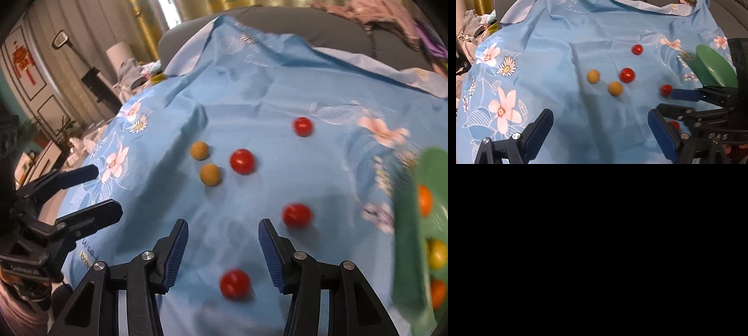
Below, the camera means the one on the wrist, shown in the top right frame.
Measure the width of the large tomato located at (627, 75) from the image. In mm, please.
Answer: 32 millimeters
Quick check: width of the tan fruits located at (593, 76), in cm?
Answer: 2.5 centimeters
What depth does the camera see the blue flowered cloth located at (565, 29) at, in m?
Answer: 0.349 meters
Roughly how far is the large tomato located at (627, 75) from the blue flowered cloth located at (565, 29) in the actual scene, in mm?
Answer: 240 millimeters
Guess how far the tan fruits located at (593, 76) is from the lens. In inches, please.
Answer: 9.2 inches
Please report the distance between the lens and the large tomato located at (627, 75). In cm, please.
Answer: 24.1 centimeters
